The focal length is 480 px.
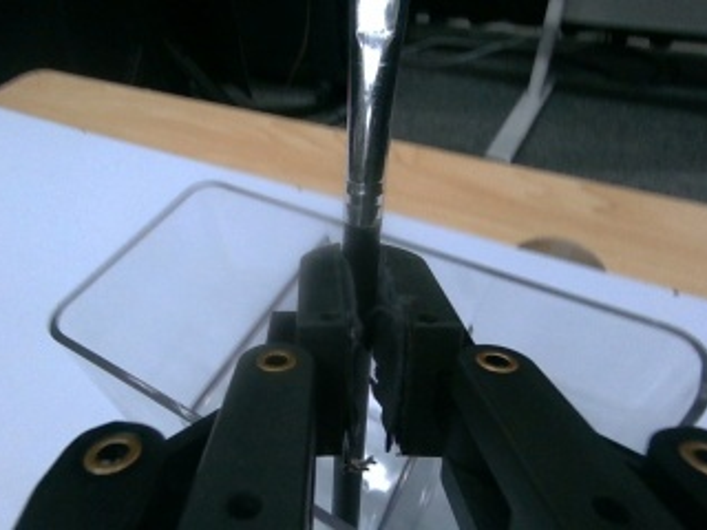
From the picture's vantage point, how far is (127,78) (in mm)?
1345

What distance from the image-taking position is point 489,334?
12.0cm

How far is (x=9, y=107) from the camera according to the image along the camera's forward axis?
43.7cm

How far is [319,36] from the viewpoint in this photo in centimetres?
139.0

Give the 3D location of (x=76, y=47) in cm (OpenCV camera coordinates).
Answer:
(-72.2, -56.8, 118.2)

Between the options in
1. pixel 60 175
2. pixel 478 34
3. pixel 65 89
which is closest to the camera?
pixel 60 175

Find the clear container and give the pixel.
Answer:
(175,321)

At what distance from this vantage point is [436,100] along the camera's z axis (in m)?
1.627

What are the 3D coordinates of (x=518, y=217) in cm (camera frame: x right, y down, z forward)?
(10.0, -2.9, 30.6)

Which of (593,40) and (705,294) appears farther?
(593,40)

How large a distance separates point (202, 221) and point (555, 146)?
144.8cm

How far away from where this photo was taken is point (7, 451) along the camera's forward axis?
0.187m

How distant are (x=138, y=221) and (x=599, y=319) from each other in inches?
10.15

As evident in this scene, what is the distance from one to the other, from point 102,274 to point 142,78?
1476 millimetres

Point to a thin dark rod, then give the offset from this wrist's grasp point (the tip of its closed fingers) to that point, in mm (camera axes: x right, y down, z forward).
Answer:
[372, 133], offset (4, -28, -32)

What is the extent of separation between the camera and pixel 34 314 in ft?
0.774

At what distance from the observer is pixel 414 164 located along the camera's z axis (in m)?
0.348

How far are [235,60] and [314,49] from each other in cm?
24.9

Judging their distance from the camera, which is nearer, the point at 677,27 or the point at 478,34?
the point at 677,27
